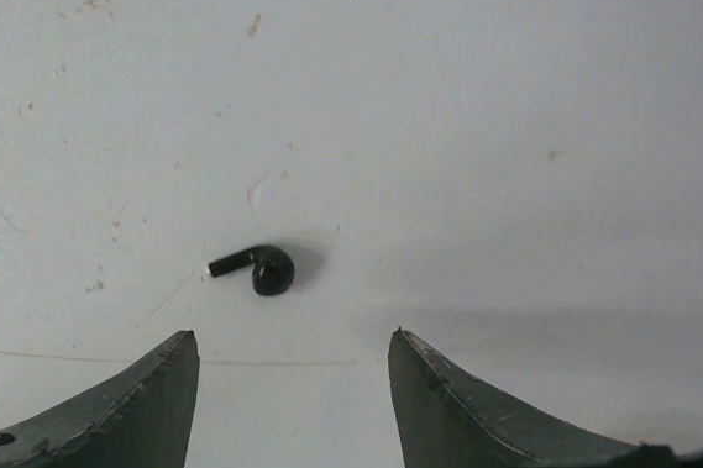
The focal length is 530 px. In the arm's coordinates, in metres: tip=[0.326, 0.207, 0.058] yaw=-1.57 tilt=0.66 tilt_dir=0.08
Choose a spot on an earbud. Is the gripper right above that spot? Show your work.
Earbud: at (269, 259)
Where the gripper would land: (300, 299)
Offset right in the image ≈ -0.010 m
Offset up in the image ≈ 0.016 m
Image right, in the arm's axes = (cos(yaw), sin(yaw)) = (cos(-1.57), sin(-1.57)) = (0.001, -1.000)
Image up, in the arm's axes = (-sin(yaw), cos(yaw)) = (1.000, 0.001)
Move = offset right × image right + offset up × image up = -0.010 × (0.001, -1.000) + 0.016 × (1.000, 0.001) = (0.016, 0.010) m
Goal = tip + move = (0.326, 0.207) + (0.016, 0.010) = (0.342, 0.217) m
Length of the move = √(0.016² + 0.010²) = 0.019 m
Lined up (within 0.02 m)? 0.019 < 0.02, so yes
